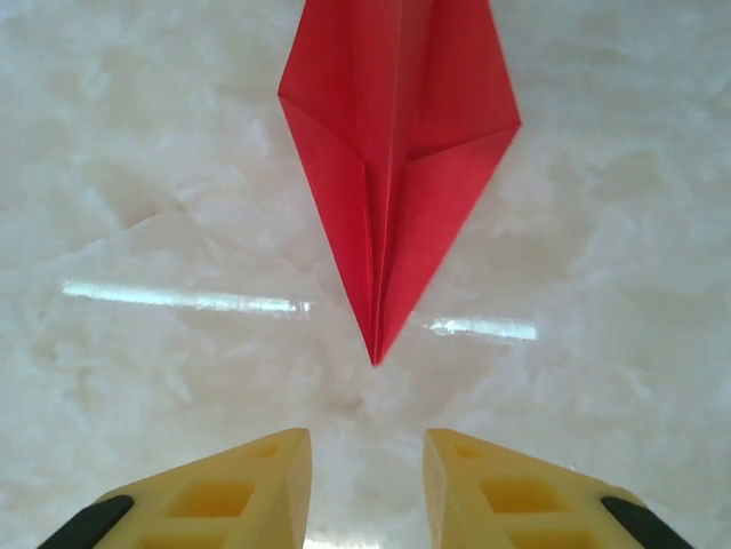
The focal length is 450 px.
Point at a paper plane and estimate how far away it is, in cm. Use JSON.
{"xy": [394, 149], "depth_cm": 19.6}
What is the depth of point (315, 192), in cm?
19.9
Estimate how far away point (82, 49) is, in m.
0.209
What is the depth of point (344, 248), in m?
0.204
